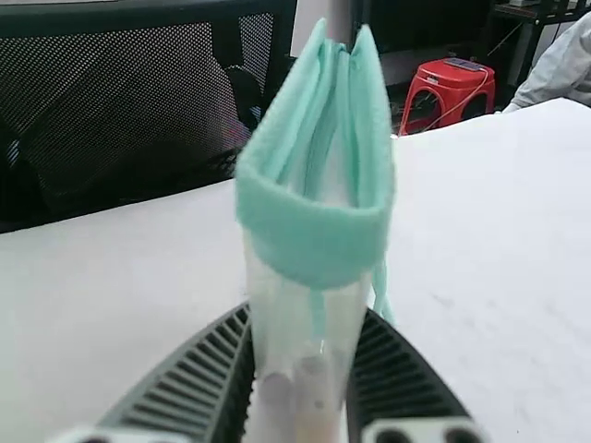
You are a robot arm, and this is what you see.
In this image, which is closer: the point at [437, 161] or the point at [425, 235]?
point at [425, 235]

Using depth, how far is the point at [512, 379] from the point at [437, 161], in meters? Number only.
0.251

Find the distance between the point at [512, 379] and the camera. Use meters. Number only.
0.249

